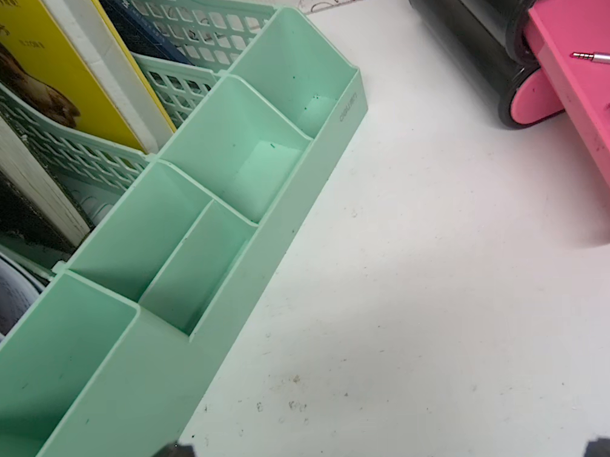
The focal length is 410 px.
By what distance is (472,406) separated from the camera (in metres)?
0.229

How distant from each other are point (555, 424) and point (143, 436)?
23.4 cm

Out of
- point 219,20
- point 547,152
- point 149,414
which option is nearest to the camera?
point 149,414

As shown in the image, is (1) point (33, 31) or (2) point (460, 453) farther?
(1) point (33, 31)

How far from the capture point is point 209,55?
44.8cm

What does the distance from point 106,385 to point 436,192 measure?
0.782 feet

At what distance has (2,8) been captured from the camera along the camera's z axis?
31.7 centimetres

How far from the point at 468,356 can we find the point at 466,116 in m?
0.200

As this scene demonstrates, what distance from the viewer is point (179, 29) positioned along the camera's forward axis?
0.437 meters

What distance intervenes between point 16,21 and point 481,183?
34.3 centimetres

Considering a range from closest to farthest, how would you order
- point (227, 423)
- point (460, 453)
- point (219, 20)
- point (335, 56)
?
point (460, 453) < point (227, 423) < point (335, 56) < point (219, 20)

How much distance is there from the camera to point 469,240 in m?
0.283

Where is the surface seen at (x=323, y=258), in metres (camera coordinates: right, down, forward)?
(0.017, 0.022, 0.315)

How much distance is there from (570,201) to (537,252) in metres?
0.049

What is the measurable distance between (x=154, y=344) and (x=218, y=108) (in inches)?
6.30

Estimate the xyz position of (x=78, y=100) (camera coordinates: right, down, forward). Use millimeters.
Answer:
(-171, -94, 366)

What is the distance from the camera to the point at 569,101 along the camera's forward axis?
22.6 cm

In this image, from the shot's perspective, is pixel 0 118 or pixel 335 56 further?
pixel 335 56

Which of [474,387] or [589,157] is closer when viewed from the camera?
[474,387]

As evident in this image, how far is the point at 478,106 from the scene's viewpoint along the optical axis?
0.344 m

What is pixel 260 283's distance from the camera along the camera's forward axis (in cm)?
31.1

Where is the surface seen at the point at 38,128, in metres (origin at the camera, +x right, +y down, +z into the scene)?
(-0.198, -0.073, 0.366)

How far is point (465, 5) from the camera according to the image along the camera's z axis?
293mm
